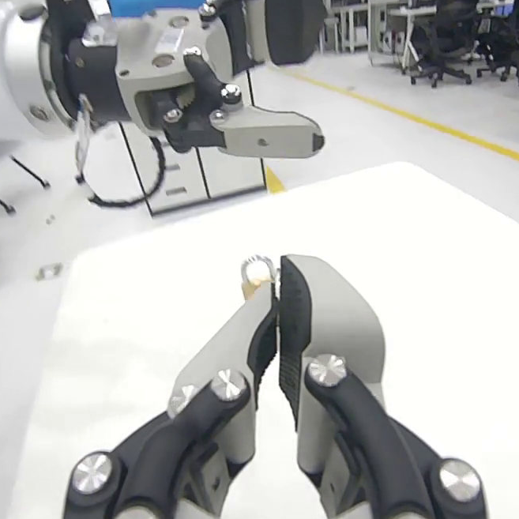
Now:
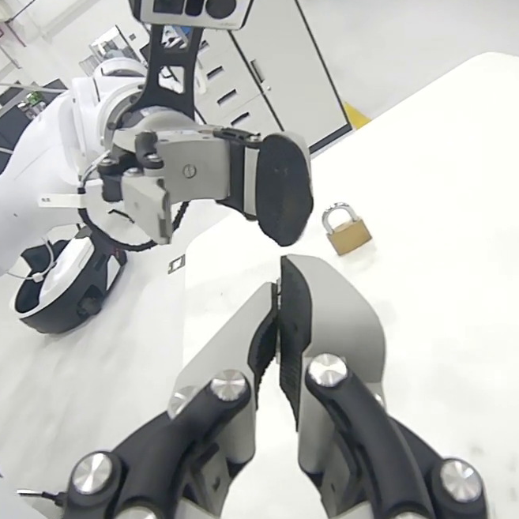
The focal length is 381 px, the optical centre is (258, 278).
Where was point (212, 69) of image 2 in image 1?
hidden
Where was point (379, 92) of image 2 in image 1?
[292, 168]
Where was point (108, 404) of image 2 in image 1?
out of view
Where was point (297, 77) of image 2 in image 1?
hidden
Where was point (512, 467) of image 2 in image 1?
out of view
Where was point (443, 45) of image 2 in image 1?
[352, 147]
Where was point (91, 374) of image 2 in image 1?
out of view
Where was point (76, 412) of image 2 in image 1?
out of view
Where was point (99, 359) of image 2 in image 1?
out of view
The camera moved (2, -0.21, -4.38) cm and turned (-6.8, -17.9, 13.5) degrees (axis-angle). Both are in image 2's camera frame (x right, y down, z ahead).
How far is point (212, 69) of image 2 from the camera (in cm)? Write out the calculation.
Match in image 1: hidden, so can't triangulate
Estimated depth: about 201.0 cm
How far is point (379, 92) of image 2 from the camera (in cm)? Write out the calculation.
Match in image 1: (292, 168)
Lens distortion: small
Corrected for the turn = (292, 168) rotated by (6.8, 17.9, -13.5) degrees = (386, 86)
Parallax in x = 386 - 379 = 7 px, too small to triangulate
Estimated depth: about 238.3 cm
